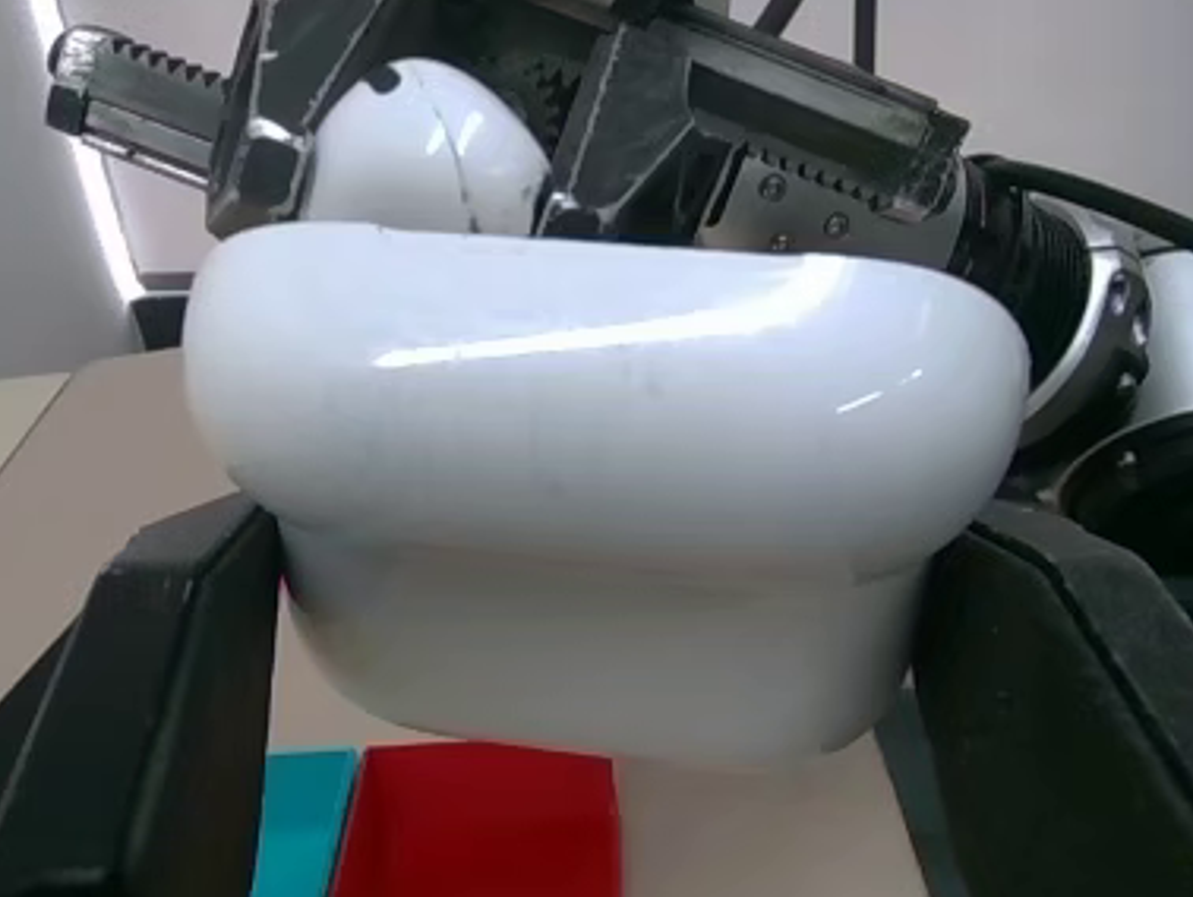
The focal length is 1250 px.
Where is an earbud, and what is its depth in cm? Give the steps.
Pixel: (421, 143)
Edges: (317, 134), (544, 155)
Size in pixels = sqrt((544 - 317)**2 + (155 - 134)**2) = 228 px
Physical size ~ 2.4 cm
Distance from the camera = focal length * physical size / size in pixels = 1250 * 2.4 / 228 = 13.2 cm
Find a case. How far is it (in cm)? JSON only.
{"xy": [607, 462], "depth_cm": 8.1}
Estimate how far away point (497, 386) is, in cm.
8.1
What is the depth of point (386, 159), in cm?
12.9
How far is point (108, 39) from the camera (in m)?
0.152
